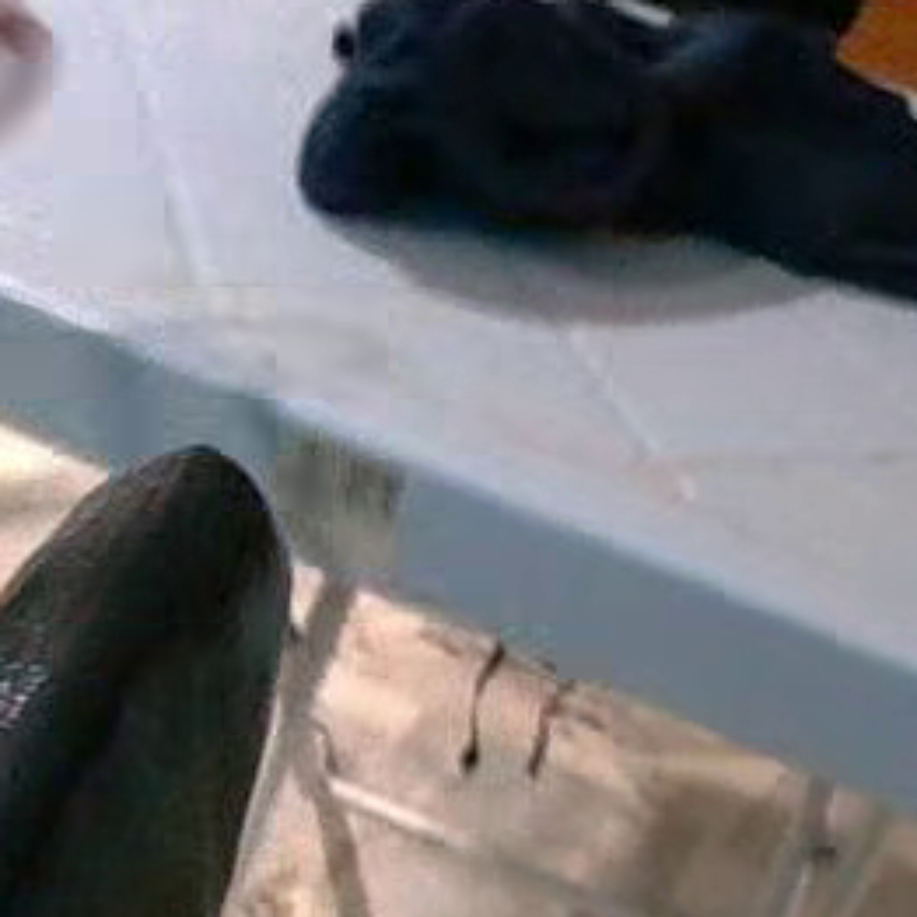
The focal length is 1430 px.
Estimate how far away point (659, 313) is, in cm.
44.4
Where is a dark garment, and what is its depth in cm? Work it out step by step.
Location: (687, 134)
Endpoints: (722, 248), (763, 17)
Apparent size = √((763 - 722)² + (248 - 17)²) = 235 px
True size ≈ 8.2 cm
Distance from the camera = focal length × true size / apparent size = 1430 × 8.2 / 235 = 49.9 cm
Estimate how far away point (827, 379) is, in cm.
43.4
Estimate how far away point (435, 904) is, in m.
1.19
